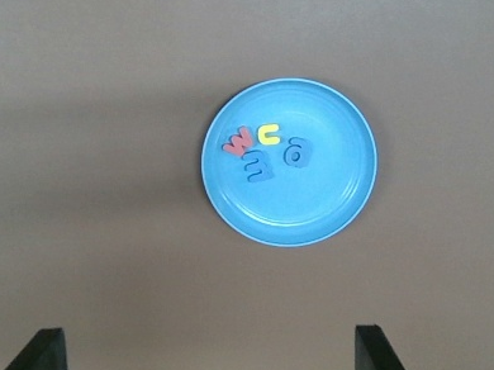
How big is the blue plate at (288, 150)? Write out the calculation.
Physical span ≈ 19.7 cm
Edges: (202, 162), (376, 162)
Span in pixels = 376 - 202 = 174 px
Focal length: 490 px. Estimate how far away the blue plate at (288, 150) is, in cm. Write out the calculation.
Distance = focal length · physical span / span in pixels = 490 · 19.7 / 174 = 55.5 cm
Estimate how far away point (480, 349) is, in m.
0.632
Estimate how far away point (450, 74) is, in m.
0.546
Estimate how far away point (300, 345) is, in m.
0.639
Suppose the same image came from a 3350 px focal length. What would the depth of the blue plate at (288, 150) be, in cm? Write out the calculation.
Distance = focal length · physical span / span in pixels = 3350 · 19.7 / 174 = 379.3 cm
